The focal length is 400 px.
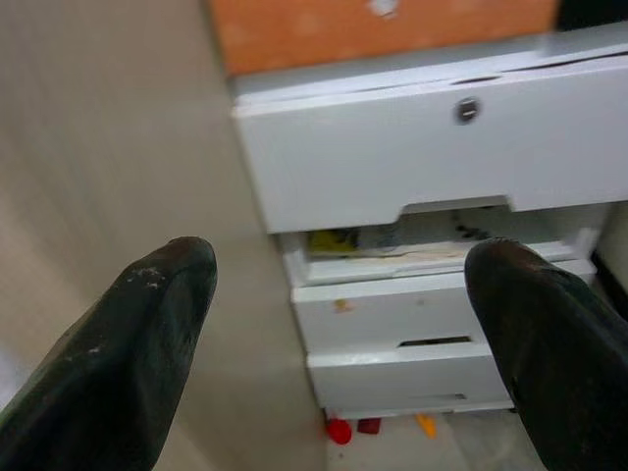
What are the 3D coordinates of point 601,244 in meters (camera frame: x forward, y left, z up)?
(0.498, -0.358, -0.011)

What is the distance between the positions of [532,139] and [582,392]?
35.5 centimetres

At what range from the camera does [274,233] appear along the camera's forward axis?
0.437 m

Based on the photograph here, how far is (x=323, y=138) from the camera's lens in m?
0.361

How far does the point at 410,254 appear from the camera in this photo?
0.531 meters

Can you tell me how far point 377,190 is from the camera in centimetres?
39.7

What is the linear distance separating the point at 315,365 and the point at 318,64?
1.446 ft

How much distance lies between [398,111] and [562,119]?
145 millimetres

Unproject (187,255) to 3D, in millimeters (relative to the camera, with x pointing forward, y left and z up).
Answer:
(85, 27, -4)

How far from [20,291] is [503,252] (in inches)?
5.84

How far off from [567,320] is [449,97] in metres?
0.309

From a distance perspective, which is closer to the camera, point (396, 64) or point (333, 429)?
point (396, 64)

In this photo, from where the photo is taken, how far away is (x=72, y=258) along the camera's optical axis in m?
0.152

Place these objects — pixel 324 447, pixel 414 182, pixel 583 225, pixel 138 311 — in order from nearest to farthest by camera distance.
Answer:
pixel 138 311, pixel 414 182, pixel 583 225, pixel 324 447

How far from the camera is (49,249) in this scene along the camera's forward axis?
0.143 meters

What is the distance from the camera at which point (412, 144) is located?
1.196 ft

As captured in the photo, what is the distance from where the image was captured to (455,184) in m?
0.393

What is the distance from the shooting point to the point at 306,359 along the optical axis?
0.612 m

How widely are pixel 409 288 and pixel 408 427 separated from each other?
0.466 m

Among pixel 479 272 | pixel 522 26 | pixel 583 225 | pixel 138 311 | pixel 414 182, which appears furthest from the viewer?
pixel 583 225

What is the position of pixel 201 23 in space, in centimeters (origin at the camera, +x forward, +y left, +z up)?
(30.3, 8.7, 16.2)

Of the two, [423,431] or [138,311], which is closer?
[138,311]

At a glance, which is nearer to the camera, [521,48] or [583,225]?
[521,48]
